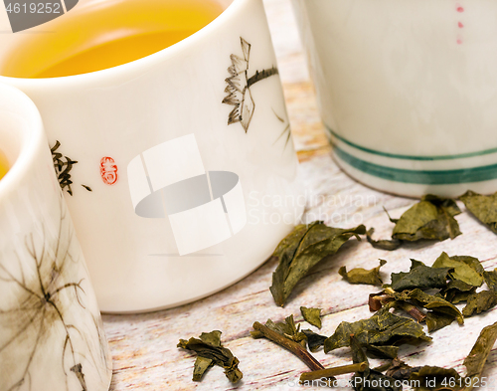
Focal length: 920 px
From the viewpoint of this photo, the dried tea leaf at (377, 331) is 18 cm away.
